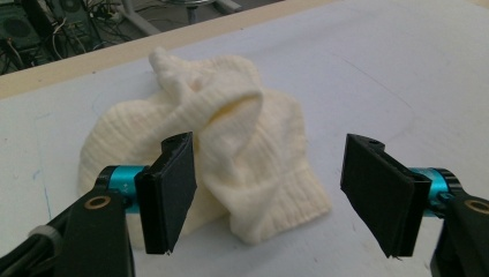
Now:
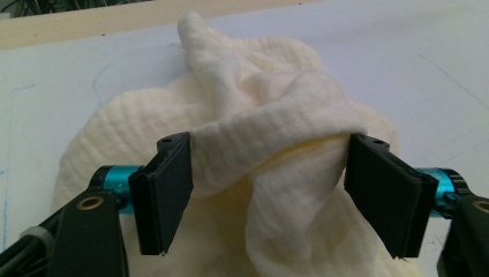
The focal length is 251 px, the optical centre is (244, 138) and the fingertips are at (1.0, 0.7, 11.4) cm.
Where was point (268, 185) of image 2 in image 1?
[206, 136]
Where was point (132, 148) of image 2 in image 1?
[125, 136]
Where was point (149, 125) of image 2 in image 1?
[135, 120]
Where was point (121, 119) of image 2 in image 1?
[116, 119]
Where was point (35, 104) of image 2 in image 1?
[52, 126]
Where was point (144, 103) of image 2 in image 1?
[130, 107]
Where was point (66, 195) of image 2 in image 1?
[88, 175]
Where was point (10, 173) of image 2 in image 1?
[44, 171]
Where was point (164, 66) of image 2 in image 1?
[142, 87]
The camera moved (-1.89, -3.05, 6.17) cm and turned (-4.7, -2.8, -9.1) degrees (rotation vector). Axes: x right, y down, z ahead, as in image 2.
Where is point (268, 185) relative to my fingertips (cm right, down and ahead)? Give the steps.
Match in image 1: (206, 136)
Lens distortion: small
With the camera's turn undone = (206, 136) rotated by (4.7, 2.8, 9.1) degrees = (221, 110)
Parallax in y = 110 - 185 = -75 px
Pixels from centre = 110 - 138 = -28 px
Depth = (focal length * move down - pixels from centre * move ahead) / parallax = (251 * (-3.05) - (-28) * 6.17) / (-75) = (-765.55 - (-172.76)) / (-75) = -592.79 / (-75) = 7.9 cm
Right of the camera = (x - centre x) * depth / focal length = (268 - 244) * 7.9 / 251 = 0.8 cm
Down from the camera = (y - centre y) * depth / focal length = (185 - 138) * 7.9 / 251 = 1.5 cm
Offset = (right, down, depth) - fingertips = (0.8, 1.5, 7.9) - (1.0, 0.7, 11.4) = (-0.2, 0.8, -3.5) cm
If I closed now, would that point be between the fingertips? maybe
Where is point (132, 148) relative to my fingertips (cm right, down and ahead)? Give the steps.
Match in image 1: (125, 136)
Lens distortion: small
With the camera's turn undone = (125, 136) rotated by (4.7, 2.8, 9.1) degrees = (142, 98)
Parallax in y = 98 - 148 = -50 px
Pixels from centre = 98 - 138 = -40 px
Depth = (focal length * move down - pixels from centre * move ahead) / parallax = (251 * (-3.05) - (-40) * 6.17) / (-50) = (-765.55 - (-246.8)) / (-50) = -518.75 / (-50) = 10.4 cm
Right of the camera = (x - centre x) * depth / focal length = (132 - 244) * 10.4 / 251 = -4.6 cm
Down from the camera = (y - centre y) * depth / focal length = (148 - 138) * 10.4 / 251 = 0.4 cm
Offset = (right, down, depth) - fingertips = (-4.6, 0.4, 10.4) - (1.0, 0.7, 11.4) = (-5.6, -0.3, -1.0) cm
If I closed now, would that point be between the fingertips? no
